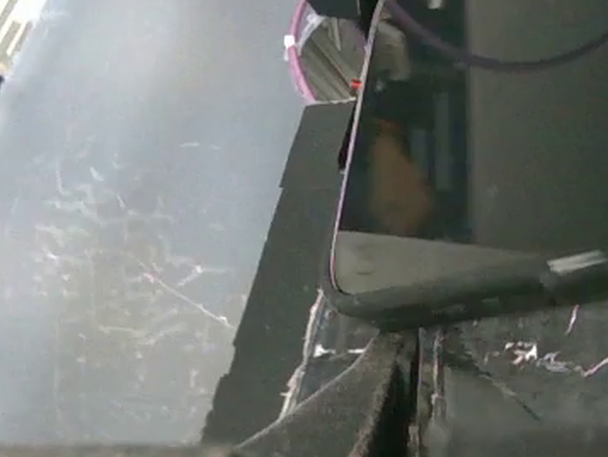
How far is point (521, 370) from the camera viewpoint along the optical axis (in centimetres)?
33.9

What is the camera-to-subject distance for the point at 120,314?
1.689ft

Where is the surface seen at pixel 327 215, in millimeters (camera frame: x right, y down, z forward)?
(16, -8, 454)

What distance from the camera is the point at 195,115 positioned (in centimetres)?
57.6

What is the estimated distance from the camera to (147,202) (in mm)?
558

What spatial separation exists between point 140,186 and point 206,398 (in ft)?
0.63

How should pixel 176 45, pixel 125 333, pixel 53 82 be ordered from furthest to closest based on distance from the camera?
1. pixel 53 82
2. pixel 176 45
3. pixel 125 333

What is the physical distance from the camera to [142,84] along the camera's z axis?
0.64 meters

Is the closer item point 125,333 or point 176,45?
point 125,333

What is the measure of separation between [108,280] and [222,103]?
5.86 inches

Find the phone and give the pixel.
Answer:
(554, 41)

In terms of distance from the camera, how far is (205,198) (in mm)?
524

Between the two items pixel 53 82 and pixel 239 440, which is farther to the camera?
pixel 53 82

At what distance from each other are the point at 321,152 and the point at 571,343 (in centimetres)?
21.5

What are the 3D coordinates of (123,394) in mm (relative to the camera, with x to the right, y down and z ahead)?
(-106, 101, 478)

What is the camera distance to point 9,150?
0.69m

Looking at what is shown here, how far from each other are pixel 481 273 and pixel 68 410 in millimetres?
449

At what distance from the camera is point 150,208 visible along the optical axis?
1.807 feet
